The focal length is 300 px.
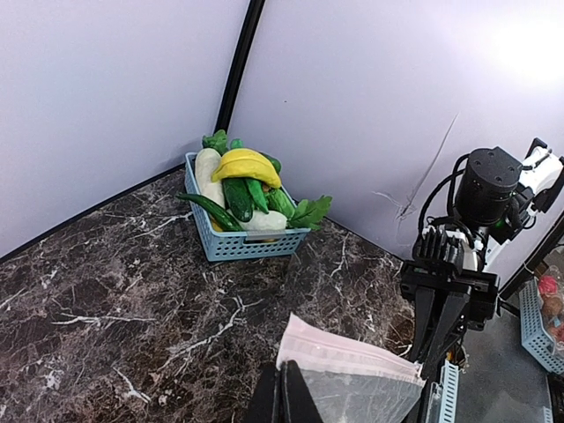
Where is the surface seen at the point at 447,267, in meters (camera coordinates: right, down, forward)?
(0.133, 0.042, 0.205)

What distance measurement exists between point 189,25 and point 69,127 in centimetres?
35.0

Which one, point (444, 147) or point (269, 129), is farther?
point (269, 129)

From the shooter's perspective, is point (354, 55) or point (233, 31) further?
point (233, 31)

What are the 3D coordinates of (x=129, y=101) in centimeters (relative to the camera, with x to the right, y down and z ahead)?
(-30.4, -23.1, 55.3)

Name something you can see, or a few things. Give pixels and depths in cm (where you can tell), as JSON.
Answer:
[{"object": "blue basket", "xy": [238, 244], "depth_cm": 55.2}, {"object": "pink zipper", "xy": [352, 357]}, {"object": "yellow banana", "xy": [247, 163], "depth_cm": 57.3}, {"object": "long white vegetable", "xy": [206, 172], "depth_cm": 61.3}]

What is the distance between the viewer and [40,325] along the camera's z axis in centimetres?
33.9

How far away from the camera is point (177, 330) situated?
42.9 centimetres

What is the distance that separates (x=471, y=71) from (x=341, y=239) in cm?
53.3

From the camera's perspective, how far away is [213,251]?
0.543 m

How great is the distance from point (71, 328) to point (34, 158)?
0.295 metres

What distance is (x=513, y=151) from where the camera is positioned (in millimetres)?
571

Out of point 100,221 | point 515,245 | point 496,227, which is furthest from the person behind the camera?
point 515,245

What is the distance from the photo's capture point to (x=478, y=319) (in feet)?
0.773

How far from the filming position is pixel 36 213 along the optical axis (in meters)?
0.454

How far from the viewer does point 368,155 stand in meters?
0.766

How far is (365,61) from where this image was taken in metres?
0.669

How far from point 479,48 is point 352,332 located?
69.5 centimetres
